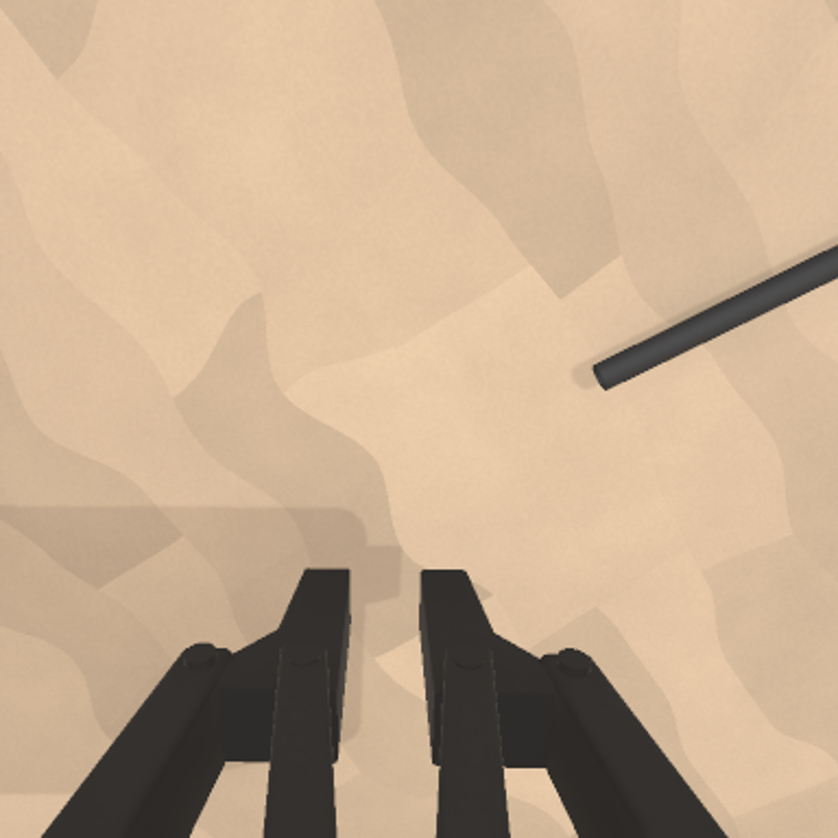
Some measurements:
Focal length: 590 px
Prompt: Does pointing the jaws straight at the spot at pixel column 483, row 304 require an upward or a downward shift in the gripper camera image?
Response: Up

Prompt: Does pointing the jaws straight at the spot at pixel column 810, row 90 require an upward or a downward shift in the gripper camera image?
Response: Up

Prompt: Advance the TCP 30 millimeters along its approach direction: would it remain short of the spot at pixel column 483, row 304?
Response: No

Prompt: What lateral offset separates the spot at pixel column 483, row 304 from the gripper's fingertips?
Response: Right: 19 millimeters

Prompt: how far is the spot at pixel column 810, row 90 off the gripper centerline, left or right?
Response: Right: 73 millimeters

